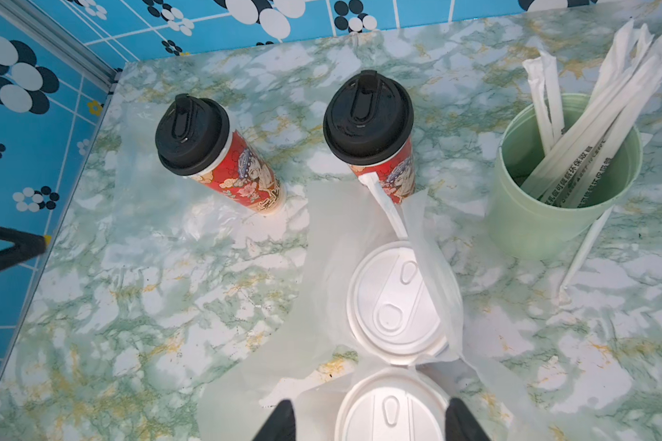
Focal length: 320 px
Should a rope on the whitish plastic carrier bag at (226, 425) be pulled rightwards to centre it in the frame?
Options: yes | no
yes

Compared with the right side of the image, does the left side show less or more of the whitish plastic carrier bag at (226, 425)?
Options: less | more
more

